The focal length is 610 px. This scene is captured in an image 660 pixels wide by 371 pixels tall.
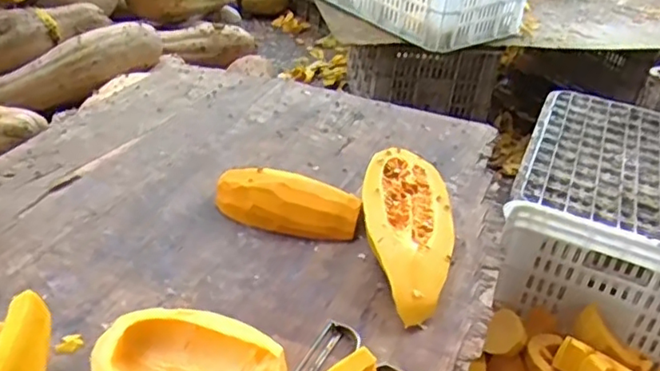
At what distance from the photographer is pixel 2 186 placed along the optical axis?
0.825 metres

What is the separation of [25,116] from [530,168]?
0.925m

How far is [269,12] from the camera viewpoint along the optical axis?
8.007 feet

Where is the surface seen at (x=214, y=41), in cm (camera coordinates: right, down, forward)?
(-29.1, -36.1, 154.5)

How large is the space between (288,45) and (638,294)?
1610mm

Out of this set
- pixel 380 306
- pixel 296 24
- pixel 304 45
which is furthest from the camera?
pixel 296 24

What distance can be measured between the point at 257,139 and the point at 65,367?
490 mm

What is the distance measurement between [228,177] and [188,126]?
233 millimetres

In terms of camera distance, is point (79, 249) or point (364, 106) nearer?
point (79, 249)

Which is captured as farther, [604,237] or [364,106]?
[364,106]

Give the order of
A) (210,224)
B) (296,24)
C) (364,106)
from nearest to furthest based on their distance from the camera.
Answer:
1. (210,224)
2. (364,106)
3. (296,24)

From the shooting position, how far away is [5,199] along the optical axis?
80.0 cm

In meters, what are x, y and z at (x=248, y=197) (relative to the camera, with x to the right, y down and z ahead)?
(-0.106, 0.015, 0.804)

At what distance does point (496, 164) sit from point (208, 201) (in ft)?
2.949

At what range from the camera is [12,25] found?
53.15 inches

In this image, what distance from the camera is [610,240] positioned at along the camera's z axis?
0.894 metres

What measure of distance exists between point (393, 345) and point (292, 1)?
2147 millimetres

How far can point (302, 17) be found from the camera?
2.515 m

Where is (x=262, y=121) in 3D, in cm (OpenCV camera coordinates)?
(-11.5, -11.0, 104.8)

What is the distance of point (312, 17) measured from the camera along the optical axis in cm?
247.6

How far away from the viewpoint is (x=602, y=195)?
100.5 cm

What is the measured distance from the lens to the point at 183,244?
0.755 meters

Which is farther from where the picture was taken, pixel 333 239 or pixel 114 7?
pixel 114 7
